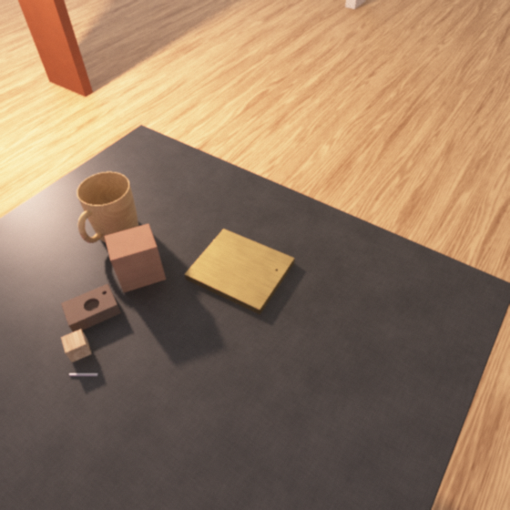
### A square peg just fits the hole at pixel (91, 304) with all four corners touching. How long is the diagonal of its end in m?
About 0.02 m

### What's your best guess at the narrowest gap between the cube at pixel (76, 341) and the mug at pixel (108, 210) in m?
About 0.16 m

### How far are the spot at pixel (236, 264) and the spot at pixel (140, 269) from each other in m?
About 0.15 m

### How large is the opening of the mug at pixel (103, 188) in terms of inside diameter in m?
About 0.08 m

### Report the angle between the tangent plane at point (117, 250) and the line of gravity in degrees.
About 90 degrees

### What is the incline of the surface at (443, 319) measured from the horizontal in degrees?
About 0 degrees

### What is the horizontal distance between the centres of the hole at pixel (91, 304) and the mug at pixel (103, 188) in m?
About 0.17 m

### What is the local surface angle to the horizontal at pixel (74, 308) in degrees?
About 0 degrees

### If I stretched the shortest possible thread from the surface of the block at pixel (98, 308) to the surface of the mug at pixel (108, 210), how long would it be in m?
About 0.09 m

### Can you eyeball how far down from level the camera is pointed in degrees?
About 49 degrees

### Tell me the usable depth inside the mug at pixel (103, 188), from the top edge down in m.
About 0.08 m

